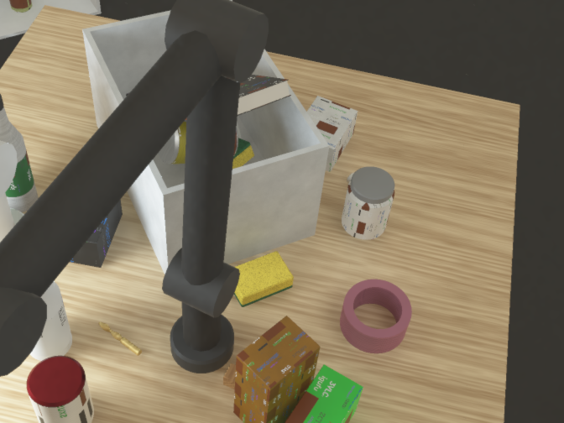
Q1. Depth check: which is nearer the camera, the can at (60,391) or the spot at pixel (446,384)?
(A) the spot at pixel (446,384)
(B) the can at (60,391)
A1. (B)

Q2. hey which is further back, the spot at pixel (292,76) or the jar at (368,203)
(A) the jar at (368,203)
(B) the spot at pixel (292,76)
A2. (B)

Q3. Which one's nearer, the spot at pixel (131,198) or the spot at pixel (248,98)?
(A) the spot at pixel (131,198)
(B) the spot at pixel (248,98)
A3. (B)

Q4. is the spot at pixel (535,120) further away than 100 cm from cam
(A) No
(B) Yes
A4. (B)

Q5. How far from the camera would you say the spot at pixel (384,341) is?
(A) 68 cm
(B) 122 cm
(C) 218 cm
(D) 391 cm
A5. (B)

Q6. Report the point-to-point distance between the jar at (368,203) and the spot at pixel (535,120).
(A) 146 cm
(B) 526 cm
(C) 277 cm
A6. (A)

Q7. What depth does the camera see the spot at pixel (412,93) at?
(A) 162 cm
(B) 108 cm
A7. (A)

